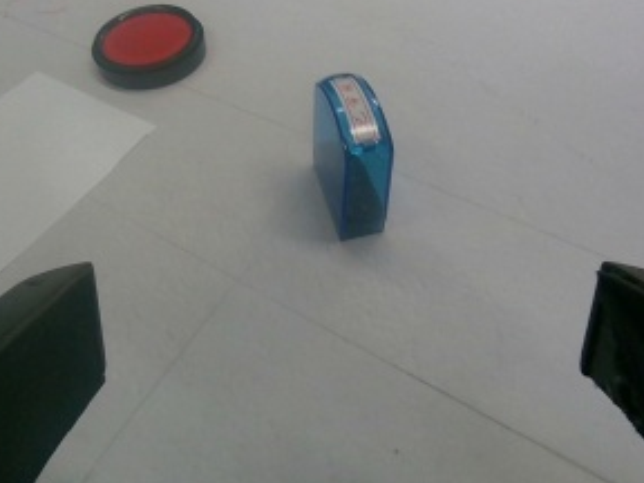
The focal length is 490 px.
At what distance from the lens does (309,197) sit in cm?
23.9

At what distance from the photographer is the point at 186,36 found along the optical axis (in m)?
0.294

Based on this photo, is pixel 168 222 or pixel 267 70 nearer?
pixel 168 222

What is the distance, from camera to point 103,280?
21.4cm

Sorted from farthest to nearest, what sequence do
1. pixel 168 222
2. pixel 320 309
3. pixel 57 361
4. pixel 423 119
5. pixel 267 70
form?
pixel 267 70 → pixel 423 119 → pixel 168 222 → pixel 320 309 → pixel 57 361

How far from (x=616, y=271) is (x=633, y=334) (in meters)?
0.011

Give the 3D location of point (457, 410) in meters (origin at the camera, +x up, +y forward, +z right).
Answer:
(-0.063, 0.182, 0.050)

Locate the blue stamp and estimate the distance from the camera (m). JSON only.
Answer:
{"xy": [354, 155], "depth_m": 0.182}

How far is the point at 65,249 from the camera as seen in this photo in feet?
0.733

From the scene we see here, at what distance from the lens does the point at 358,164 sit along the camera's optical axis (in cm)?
18.5

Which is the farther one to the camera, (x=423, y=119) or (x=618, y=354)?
(x=423, y=119)

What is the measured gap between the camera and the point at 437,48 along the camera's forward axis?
30.5 centimetres

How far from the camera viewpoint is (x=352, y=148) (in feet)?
0.599

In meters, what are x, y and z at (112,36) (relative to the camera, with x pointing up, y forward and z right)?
(0.128, 0.297, -0.131)

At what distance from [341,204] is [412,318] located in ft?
0.183

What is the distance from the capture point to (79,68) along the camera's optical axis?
0.986 ft

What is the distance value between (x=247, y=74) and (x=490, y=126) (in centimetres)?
14.4

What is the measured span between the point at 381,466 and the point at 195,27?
0.267 m
